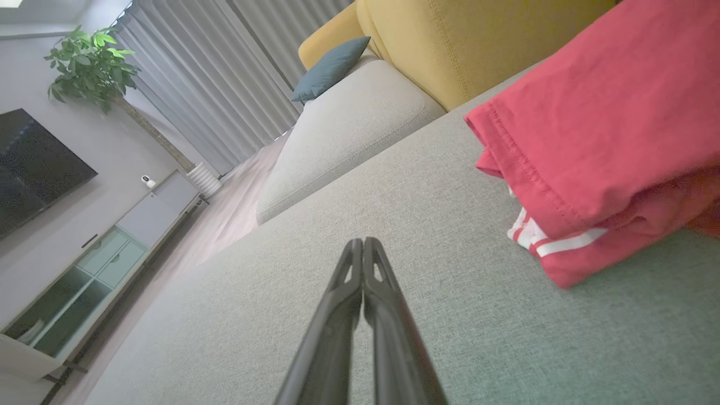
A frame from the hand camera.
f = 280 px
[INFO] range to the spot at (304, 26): 3170 millimetres.
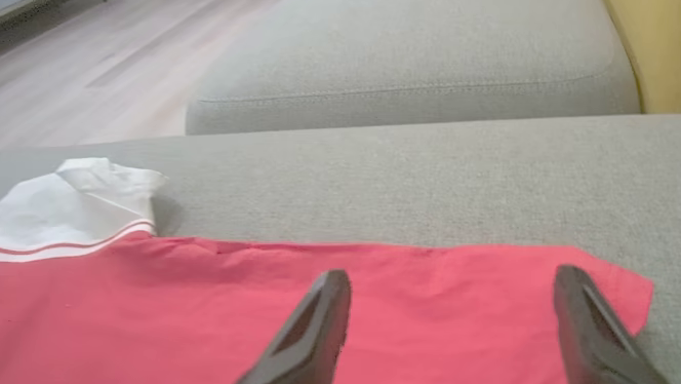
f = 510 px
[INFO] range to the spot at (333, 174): 364 millimetres.
